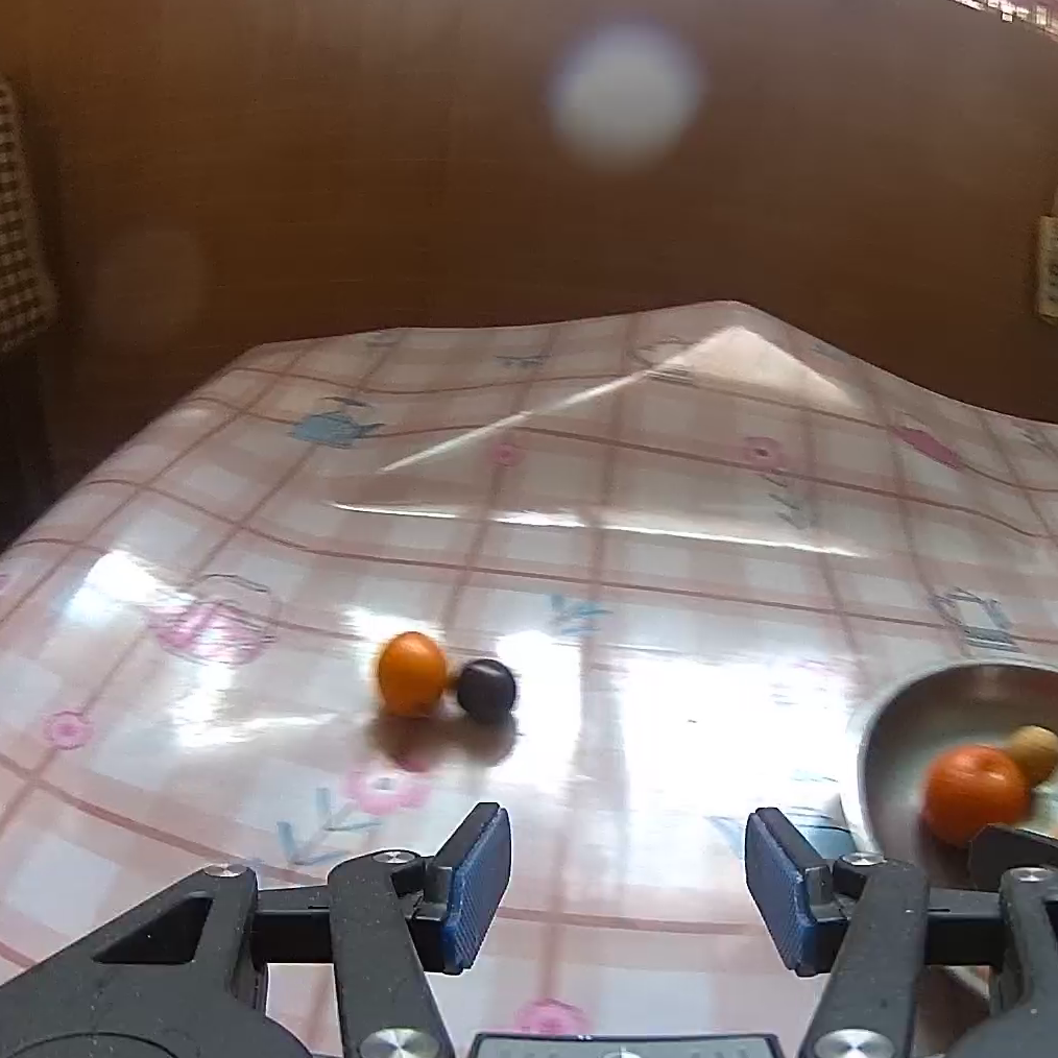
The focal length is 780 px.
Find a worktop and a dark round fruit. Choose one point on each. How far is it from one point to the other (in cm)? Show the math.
Worktop: pixel (680, 540), depth ≈ 37.9 cm
Dark round fruit: pixel (485, 688), depth ≈ 26.1 cm
Gap in the image plane ≈ 9.7 cm
Depth gap = 37.9 - 26.1 = 11.8 cm
Total distance = √(gap in the image plane² + depth gap²) = √(9.7² + 11.8²) = 15.3 cm
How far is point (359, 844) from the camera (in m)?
0.216
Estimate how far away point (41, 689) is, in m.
0.200
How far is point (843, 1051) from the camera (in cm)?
6.1
